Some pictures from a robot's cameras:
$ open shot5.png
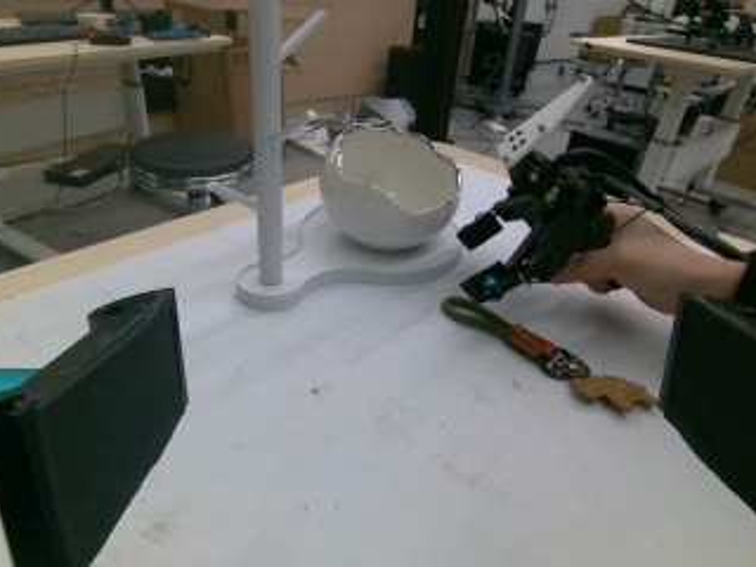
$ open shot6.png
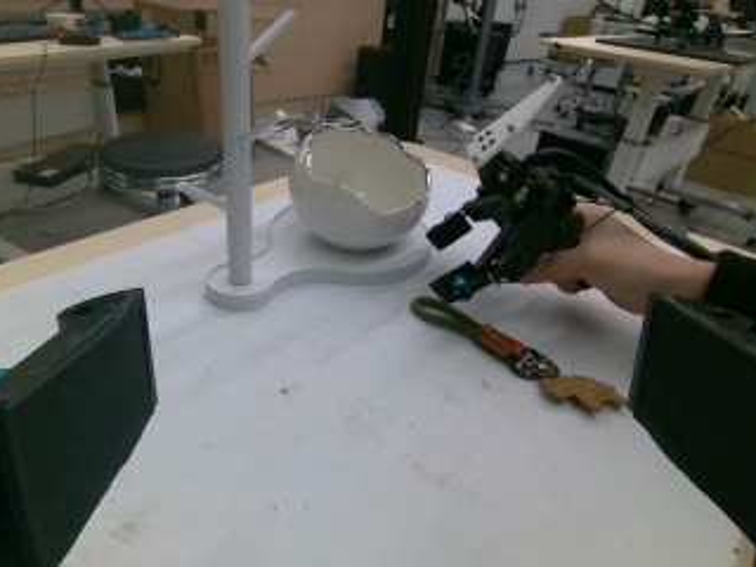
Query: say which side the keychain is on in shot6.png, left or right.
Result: Right
